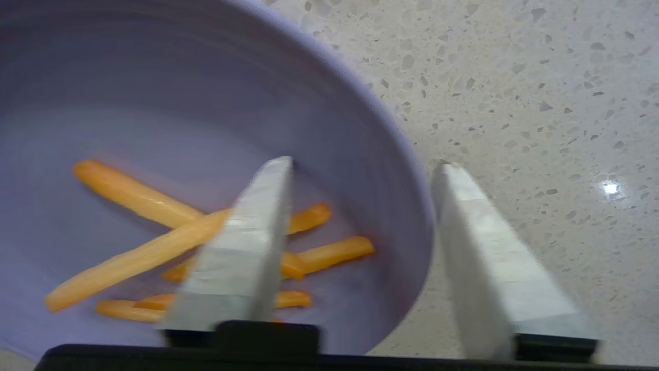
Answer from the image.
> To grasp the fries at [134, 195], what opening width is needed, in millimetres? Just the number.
12
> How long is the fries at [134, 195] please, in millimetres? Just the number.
47
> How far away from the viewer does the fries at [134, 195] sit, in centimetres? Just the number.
12.7
